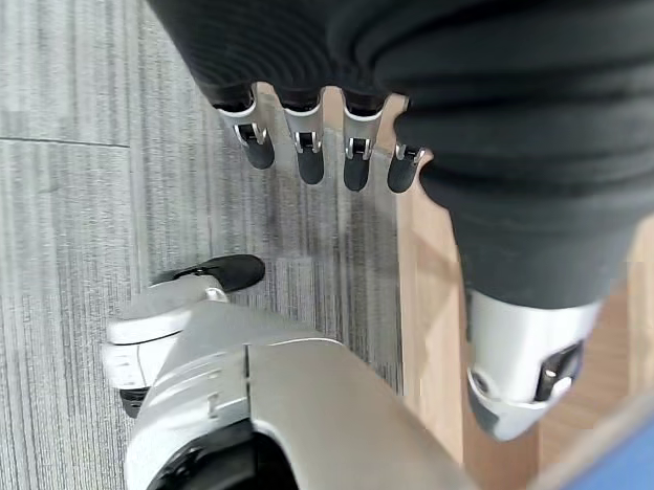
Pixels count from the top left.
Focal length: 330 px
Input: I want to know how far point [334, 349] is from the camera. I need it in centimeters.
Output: 16.0 centimeters
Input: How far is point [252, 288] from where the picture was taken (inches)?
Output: 23.9 inches
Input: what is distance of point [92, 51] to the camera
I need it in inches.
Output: 20.9 inches
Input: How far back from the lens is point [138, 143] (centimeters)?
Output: 54.9 centimeters
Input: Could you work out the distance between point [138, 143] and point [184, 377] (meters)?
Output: 0.516 meters
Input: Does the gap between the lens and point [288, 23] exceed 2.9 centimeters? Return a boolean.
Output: true
